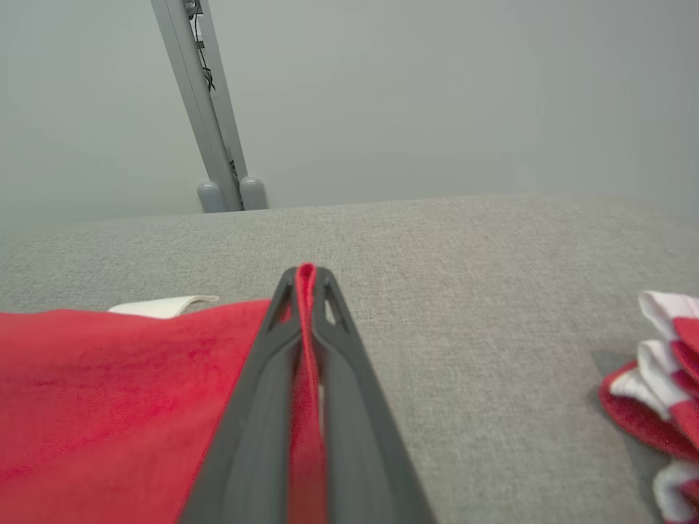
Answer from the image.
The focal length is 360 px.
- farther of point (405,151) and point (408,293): point (405,151)
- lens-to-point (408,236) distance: 25.6 centimetres
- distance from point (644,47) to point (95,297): 65.7 centimetres
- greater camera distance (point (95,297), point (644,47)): point (644,47)
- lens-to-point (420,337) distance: 18.6 centimetres
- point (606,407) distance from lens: 15.5 centimetres
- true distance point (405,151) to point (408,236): 33.2 centimetres
